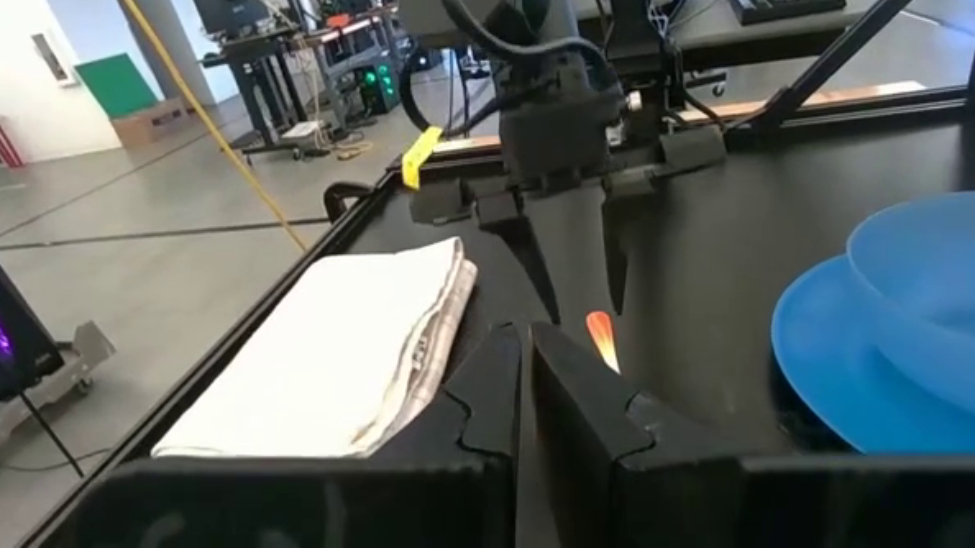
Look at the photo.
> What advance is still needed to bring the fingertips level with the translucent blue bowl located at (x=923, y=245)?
around 22.6 cm
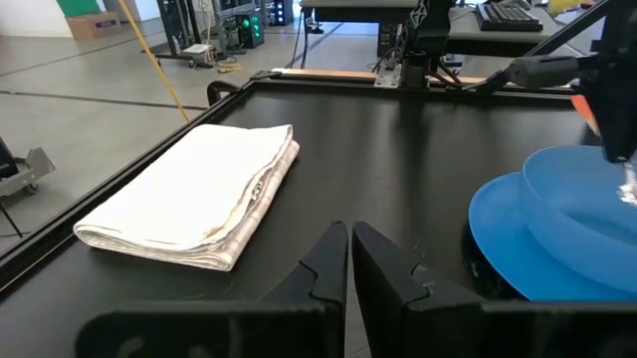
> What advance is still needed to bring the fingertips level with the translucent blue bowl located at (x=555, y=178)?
around 23.7 cm
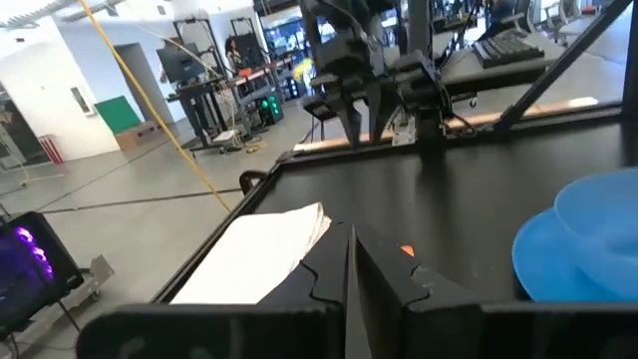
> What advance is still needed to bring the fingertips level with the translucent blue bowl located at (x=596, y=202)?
around 21.7 cm
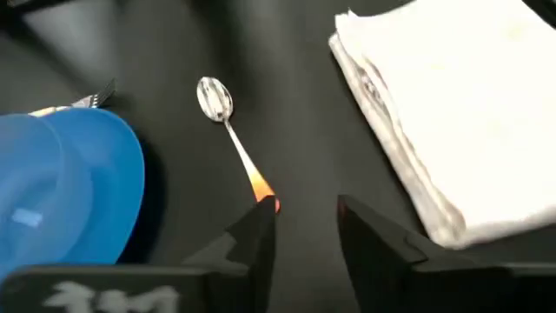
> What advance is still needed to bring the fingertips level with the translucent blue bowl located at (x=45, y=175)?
around 18.9 cm
